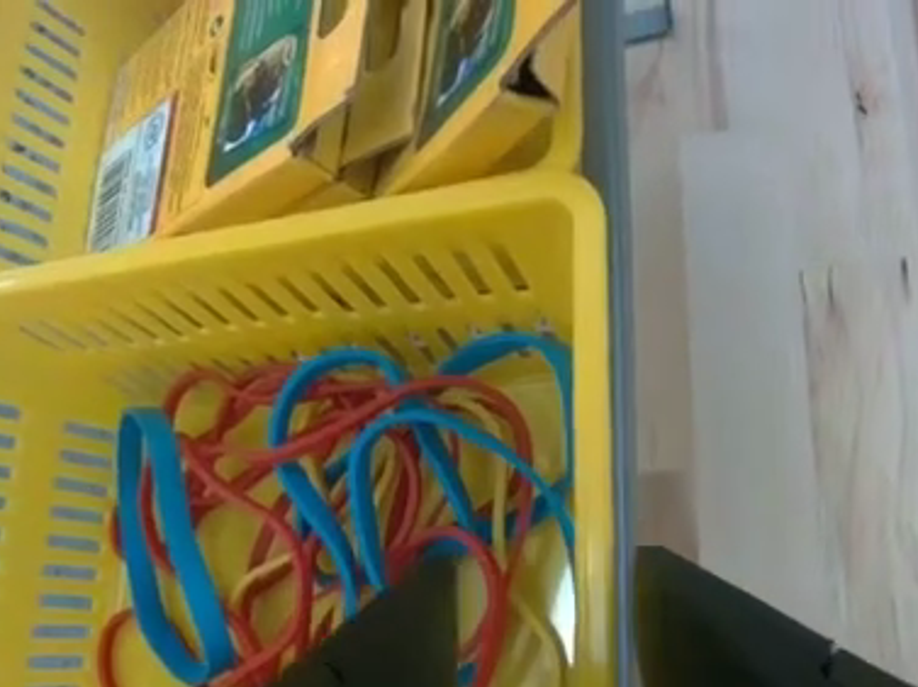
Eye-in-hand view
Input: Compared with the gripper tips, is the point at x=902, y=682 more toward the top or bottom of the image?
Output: Bottom
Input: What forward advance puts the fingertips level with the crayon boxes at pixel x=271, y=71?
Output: 7.7 centimeters
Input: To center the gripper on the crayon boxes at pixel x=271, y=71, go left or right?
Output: Left
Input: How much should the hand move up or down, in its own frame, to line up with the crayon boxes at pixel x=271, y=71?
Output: Up by 7.2 centimeters
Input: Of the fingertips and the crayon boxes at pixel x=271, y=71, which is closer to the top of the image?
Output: The crayon boxes at pixel x=271, y=71
